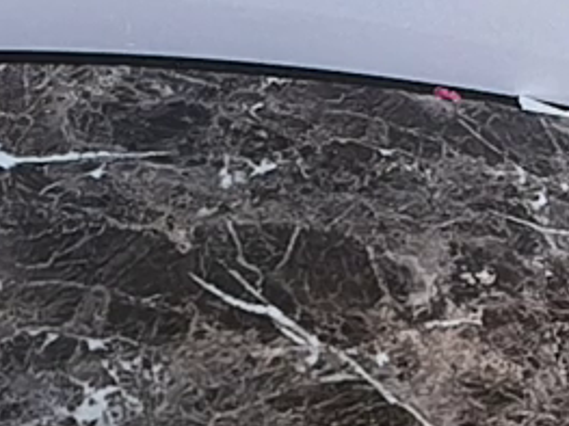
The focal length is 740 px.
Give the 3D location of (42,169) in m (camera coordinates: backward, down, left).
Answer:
(-0.413, -0.027, 0.139)

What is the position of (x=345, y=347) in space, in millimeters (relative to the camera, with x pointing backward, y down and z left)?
(-401, 73, -33)

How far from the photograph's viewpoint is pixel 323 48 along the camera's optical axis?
0.561m

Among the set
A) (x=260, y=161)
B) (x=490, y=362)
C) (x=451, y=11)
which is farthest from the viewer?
(x=451, y=11)

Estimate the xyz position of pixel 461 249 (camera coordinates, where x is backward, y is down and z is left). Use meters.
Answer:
(-0.479, 0.023, -0.116)

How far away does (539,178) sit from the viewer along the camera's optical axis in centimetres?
55.8

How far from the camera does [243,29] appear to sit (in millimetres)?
529

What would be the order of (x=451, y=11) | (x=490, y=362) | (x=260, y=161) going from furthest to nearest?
(x=451, y=11), (x=260, y=161), (x=490, y=362)

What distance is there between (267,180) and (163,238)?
0.084 metres

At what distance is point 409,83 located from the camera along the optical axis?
0.608 metres

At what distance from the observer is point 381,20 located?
0.552m

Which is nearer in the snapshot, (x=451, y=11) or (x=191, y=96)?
(x=191, y=96)

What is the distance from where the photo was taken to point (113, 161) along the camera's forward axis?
1.420 feet

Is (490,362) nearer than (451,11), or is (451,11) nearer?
(490,362)

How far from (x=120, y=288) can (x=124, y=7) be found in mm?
211

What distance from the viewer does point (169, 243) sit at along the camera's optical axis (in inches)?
16.04

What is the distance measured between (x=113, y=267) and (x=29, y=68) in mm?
163

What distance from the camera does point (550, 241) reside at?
51.5 centimetres

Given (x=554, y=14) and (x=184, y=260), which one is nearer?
(x=184, y=260)

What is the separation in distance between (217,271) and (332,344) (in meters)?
0.075

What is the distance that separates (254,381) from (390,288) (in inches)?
4.38

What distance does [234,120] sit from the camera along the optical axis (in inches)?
19.11

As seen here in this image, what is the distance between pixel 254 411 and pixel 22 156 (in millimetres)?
198
